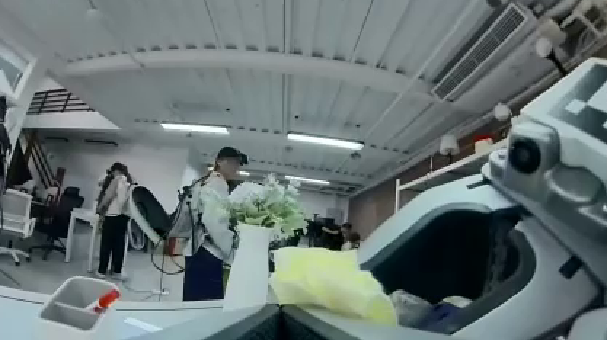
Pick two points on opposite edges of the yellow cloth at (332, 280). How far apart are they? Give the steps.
Physical span ≈ 4.6 cm
Edge pixels: (275, 268), (384, 291)
Apparent span = √((384 - 275)² + (291 - 268)²) = 111 px
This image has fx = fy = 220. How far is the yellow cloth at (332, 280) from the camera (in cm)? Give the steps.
Distance from the camera = focal length · physical span / apparent span = 220 · 4.6 / 111 = 9.1 cm
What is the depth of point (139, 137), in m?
4.461
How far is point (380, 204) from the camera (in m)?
5.186
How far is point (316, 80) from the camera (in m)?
2.684
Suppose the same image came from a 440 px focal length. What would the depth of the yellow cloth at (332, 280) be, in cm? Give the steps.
Distance from the camera = focal length · physical span / apparent span = 440 · 4.6 / 111 = 18.2 cm
